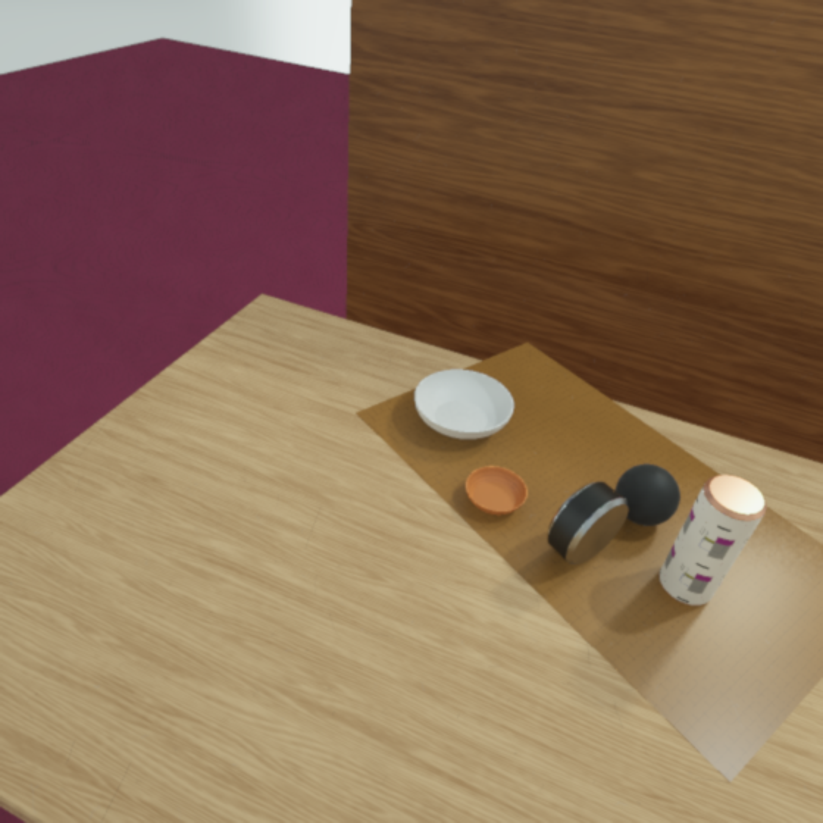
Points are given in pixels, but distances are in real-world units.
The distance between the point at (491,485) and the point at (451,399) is 0.15 m.
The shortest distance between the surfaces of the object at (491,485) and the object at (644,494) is 0.09 m.
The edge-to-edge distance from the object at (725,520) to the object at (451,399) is 0.23 m.
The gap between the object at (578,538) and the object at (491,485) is 0.05 m.
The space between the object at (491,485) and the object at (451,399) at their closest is 0.04 m.
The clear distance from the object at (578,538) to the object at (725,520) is 0.05 m.
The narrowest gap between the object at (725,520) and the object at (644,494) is 0.03 m.
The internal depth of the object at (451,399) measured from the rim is 0.03 m.
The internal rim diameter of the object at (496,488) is 0.07 m.
